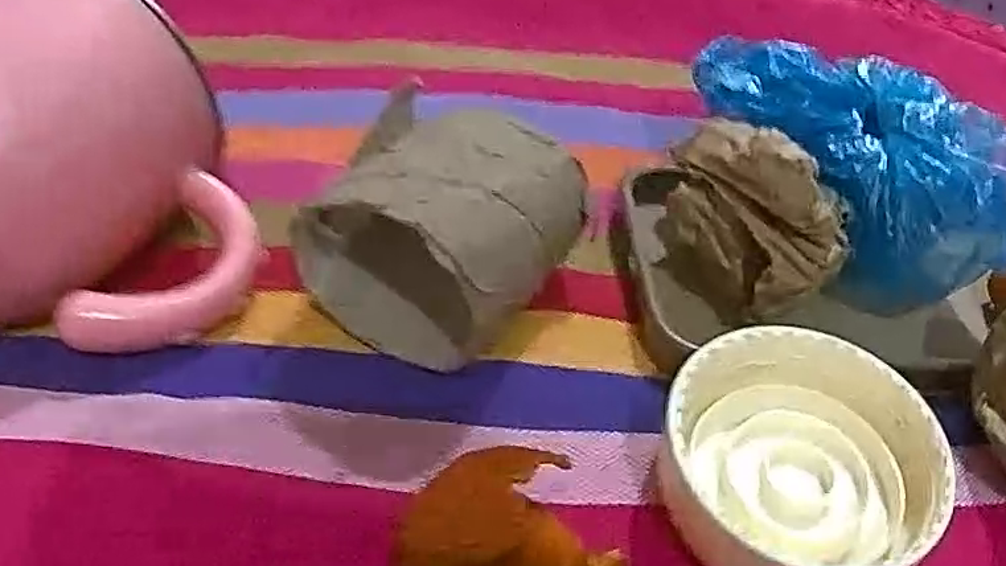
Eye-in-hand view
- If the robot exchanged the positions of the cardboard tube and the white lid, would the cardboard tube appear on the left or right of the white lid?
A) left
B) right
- B
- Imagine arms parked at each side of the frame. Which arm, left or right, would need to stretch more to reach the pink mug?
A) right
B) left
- A
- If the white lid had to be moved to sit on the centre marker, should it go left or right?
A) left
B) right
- A
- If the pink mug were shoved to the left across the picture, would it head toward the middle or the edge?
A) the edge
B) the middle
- A
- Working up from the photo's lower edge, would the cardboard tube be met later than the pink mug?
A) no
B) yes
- A
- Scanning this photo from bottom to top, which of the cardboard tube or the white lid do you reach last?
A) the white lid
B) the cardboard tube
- B
